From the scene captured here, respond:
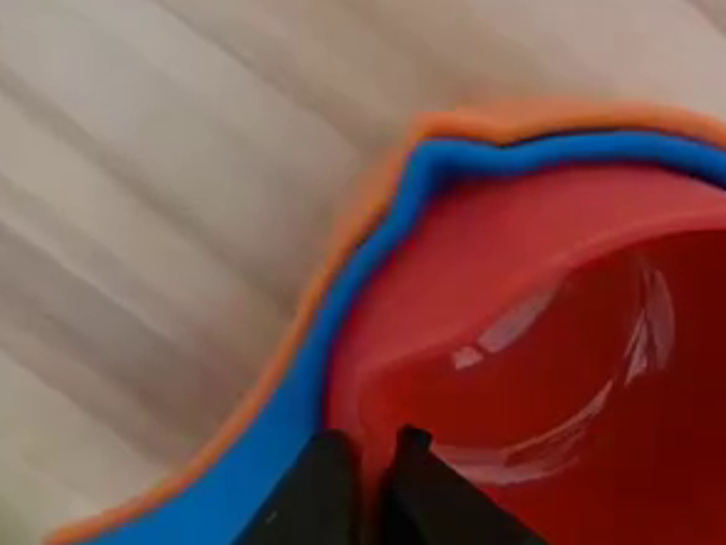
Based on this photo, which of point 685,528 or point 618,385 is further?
point 618,385

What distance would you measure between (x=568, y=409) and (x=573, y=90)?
62 millimetres

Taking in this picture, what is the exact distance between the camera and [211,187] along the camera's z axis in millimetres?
163

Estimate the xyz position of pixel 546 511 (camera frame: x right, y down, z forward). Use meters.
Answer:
(0.034, 0.044, 0.149)

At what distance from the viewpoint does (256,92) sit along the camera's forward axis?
0.518 feet

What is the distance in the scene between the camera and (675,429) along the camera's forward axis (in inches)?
5.80

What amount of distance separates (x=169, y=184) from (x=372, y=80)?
0.046m

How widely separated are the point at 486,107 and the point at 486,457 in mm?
69

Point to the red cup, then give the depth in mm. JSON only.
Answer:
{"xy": [670, 407], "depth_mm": 150}

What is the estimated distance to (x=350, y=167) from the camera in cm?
16.3

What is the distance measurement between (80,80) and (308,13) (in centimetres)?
4.6

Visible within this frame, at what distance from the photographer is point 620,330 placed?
0.158 m

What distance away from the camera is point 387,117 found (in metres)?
0.160

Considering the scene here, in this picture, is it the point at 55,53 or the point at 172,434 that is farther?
the point at 172,434

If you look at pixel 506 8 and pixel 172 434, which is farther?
pixel 172 434

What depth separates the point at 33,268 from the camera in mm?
167

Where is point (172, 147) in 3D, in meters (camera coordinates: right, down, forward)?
(-0.039, -0.025, 0.160)

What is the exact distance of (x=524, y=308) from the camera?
0.161 metres
